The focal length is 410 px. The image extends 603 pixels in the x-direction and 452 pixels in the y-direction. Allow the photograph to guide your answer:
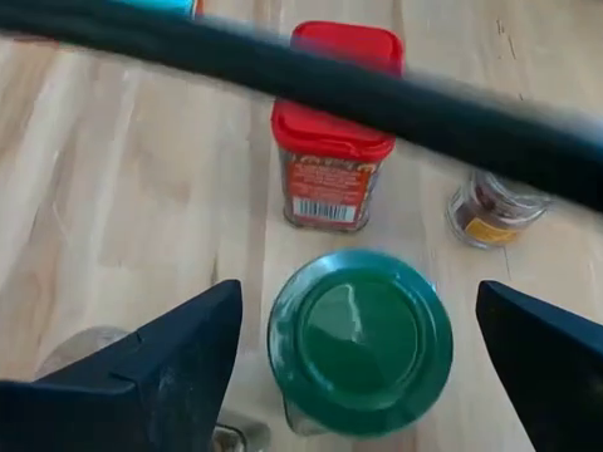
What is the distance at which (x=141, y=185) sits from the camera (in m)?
0.235

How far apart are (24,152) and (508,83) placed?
302mm

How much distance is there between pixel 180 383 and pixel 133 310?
5.85 inches

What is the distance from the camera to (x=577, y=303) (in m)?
0.204

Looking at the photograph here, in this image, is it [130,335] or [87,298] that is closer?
[130,335]

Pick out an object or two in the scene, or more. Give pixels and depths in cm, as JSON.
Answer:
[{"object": "green-lidded jar", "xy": [361, 339], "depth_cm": 9.5}]

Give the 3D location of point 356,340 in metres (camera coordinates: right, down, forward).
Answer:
(0.013, 0.027, 0.095)

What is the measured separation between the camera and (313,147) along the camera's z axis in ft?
0.507

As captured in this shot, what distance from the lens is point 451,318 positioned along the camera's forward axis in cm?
20.3

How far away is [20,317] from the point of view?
0.678 feet

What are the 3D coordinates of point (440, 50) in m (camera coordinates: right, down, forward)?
(0.095, -0.120, 0.274)

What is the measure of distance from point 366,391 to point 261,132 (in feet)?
0.615

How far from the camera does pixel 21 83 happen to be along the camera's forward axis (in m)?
0.265

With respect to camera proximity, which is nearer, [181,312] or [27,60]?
[181,312]

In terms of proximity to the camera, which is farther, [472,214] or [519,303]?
[472,214]

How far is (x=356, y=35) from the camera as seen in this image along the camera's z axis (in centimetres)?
16.8

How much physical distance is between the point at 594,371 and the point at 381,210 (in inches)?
6.56

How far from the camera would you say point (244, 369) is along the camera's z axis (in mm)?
195
